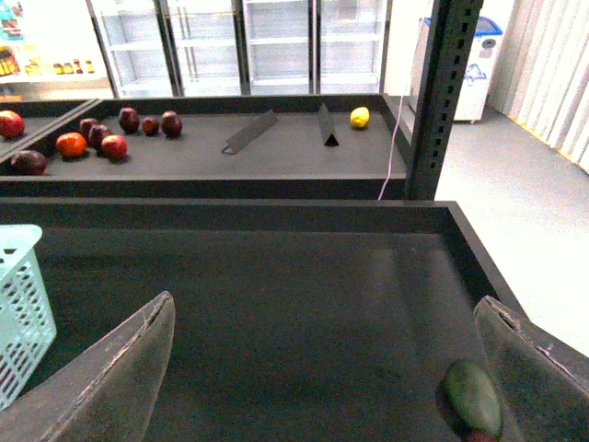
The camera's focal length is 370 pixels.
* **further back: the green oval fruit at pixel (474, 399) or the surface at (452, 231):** the surface at (452, 231)
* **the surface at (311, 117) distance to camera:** 143.9 cm
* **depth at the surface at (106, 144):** 111.9 cm
